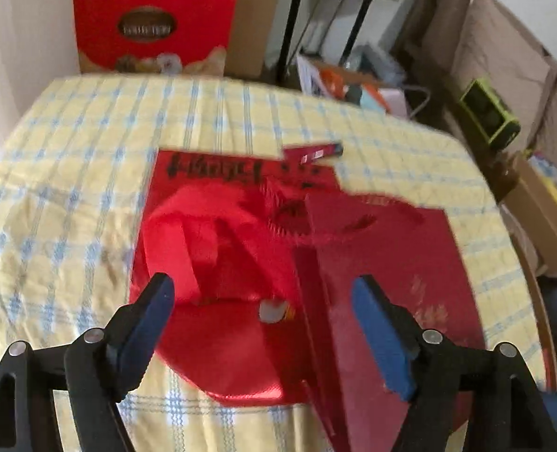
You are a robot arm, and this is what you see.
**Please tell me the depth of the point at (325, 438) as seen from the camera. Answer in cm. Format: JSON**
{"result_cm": 14.1}

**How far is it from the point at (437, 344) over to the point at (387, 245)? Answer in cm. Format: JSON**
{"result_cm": 11.5}

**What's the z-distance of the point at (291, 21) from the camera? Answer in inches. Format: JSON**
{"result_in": 26.5}

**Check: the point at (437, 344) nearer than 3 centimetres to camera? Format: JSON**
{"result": false}

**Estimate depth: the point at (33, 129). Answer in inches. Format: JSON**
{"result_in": 8.0}

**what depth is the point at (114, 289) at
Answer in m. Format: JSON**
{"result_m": 0.159}

